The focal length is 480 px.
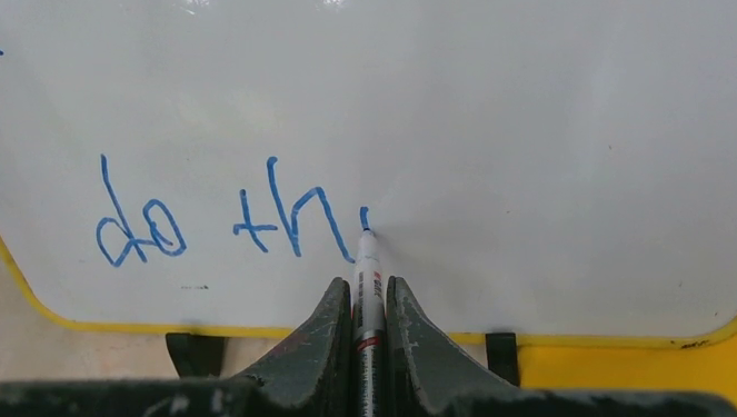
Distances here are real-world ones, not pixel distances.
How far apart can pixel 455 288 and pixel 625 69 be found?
4.15 inches

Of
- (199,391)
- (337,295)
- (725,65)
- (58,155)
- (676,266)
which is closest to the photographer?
(199,391)

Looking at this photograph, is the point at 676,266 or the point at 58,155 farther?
the point at 58,155

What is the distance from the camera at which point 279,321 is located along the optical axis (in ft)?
0.774

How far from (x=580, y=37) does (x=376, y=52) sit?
0.219 ft

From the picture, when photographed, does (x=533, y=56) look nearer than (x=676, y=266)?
Yes

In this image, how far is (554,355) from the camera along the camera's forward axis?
0.208 meters

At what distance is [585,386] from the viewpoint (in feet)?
0.651

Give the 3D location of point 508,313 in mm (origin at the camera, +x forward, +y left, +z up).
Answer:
(205, -61, -45)

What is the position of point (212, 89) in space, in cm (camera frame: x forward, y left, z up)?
(18.7, 5.9, 4.5)

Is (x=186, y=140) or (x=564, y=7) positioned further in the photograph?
(x=186, y=140)

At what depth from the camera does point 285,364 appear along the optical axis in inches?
3.06

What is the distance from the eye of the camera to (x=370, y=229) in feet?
0.658

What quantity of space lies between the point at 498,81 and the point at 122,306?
0.712 feet

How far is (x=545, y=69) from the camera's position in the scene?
15.7 cm

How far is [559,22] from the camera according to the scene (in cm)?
15.0

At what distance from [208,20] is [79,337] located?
0.741 feet

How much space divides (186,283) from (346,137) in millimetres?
115

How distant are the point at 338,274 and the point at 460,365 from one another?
0.140 meters

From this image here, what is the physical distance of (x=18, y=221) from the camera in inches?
9.48

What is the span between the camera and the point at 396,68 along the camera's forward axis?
0.552 ft

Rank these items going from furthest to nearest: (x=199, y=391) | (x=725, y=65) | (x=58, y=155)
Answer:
(x=58, y=155) → (x=725, y=65) → (x=199, y=391)

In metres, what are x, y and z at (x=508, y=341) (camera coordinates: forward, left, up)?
(0.206, -0.061, -0.058)
